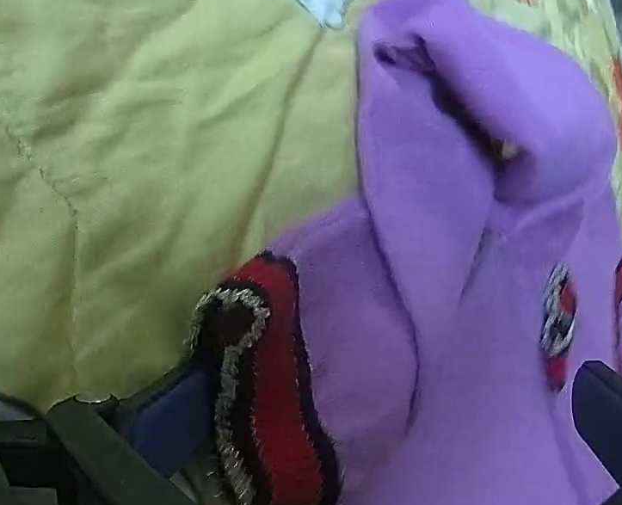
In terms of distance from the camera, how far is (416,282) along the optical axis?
0.667 feet

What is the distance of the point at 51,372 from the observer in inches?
4.58

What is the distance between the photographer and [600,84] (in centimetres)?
56.6

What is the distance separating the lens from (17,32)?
0.371 feet

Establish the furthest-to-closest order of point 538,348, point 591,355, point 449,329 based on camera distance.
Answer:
point 591,355
point 538,348
point 449,329

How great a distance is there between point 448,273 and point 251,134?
0.09 meters

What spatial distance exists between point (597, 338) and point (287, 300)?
0.32 m

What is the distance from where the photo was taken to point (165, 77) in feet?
0.47

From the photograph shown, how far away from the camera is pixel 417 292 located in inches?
8.02

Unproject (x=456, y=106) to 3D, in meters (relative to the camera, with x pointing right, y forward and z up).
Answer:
(0.054, 0.234, 0.055)

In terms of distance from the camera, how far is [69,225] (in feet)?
0.40

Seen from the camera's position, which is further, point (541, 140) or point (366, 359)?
point (541, 140)

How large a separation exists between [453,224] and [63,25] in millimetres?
151

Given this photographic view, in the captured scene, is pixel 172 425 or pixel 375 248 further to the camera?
pixel 375 248

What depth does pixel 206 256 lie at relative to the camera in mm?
149

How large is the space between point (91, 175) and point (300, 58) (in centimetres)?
8.3

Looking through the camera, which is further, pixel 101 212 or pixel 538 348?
pixel 538 348

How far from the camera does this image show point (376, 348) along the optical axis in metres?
0.19

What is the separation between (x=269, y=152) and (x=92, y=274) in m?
0.06

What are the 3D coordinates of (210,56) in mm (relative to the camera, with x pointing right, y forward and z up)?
(-26, 156, 49)

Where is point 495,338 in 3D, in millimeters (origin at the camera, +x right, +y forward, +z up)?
(76, 259, -36)

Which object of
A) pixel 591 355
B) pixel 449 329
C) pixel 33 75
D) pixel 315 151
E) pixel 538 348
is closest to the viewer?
pixel 33 75

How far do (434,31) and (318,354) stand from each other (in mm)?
126
